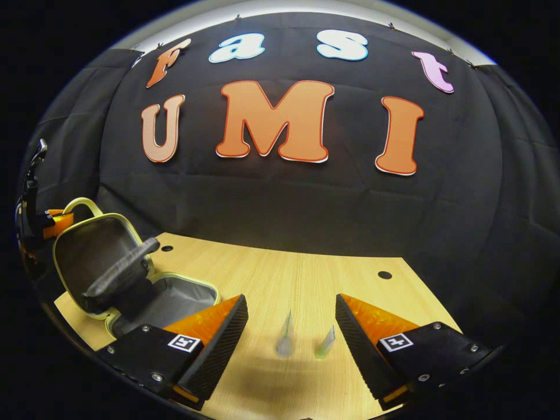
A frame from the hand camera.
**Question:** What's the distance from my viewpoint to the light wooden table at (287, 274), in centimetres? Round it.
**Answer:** That's 55cm.

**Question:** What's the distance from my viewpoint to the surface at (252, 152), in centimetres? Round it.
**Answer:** That's 55cm.

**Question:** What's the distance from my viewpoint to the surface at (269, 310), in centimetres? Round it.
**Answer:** That's 39cm.

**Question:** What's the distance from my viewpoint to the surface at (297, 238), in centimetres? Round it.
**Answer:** That's 65cm.

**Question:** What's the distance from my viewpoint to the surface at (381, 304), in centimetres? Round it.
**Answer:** That's 40cm.

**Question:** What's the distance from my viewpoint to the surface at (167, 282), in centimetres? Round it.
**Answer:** That's 39cm.

